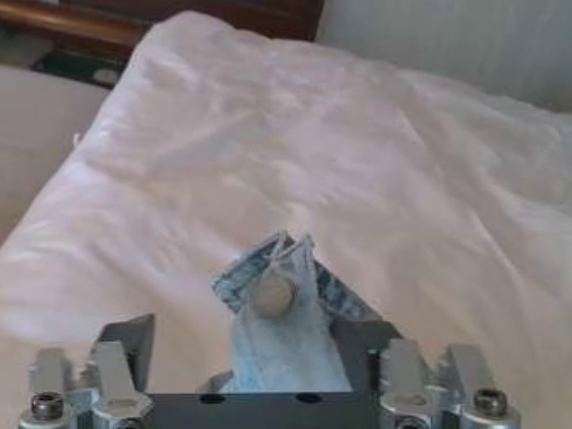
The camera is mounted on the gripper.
**Report the depth value at the spot at pixel (59,214).**
55.4 centimeters

**The spot at pixel (473,212) closer than 34 centimeters to the lens? Return a boolean.**
False

**The spot at pixel (12,128) is how far from the camera?**
112.5 centimeters

**what's the real distance the spot at pixel (473,212) to the spot at pixel (492,0)**
298.2 centimeters

**Please estimate how far the spot at pixel (542,15) lies from the spot at pixel (248,182).**
324.3 centimeters

**Please estimate how far the spot at pixel (194,239) lies from the spot at pixel (12,128).**
71.0 centimeters

**Depth reading at the spot at pixel (542,15)?**
350.9 centimeters

**Tell me the distance from the camera to the spot at pixel (194,239).**
56.8 centimeters

